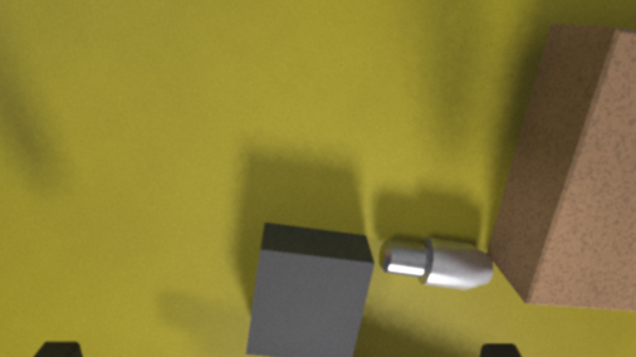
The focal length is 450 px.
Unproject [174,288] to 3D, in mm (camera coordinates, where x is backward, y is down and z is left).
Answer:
(-151, 37, 48)

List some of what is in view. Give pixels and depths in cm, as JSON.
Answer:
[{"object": "box", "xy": [622, 176], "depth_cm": 11.1}, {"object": "block", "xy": [309, 293], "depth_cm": 13.3}, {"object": "plug", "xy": [438, 263], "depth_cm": 13.5}]

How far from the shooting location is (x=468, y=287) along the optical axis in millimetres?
139

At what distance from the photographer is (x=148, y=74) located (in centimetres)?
12.6

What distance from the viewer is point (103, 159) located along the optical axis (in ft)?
0.439

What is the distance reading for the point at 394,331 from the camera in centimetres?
16.1

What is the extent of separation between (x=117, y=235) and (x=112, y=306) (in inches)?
1.06

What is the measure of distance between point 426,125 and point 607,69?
0.048m

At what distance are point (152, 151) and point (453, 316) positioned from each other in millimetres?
116

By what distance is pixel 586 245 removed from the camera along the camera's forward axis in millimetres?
117

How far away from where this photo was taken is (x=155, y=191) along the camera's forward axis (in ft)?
0.453

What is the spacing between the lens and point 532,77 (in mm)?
130

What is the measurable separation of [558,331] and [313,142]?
0.117 m

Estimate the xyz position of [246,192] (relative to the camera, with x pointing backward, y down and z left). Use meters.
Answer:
(-0.140, 0.005, 0.022)

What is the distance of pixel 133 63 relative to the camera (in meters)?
0.125
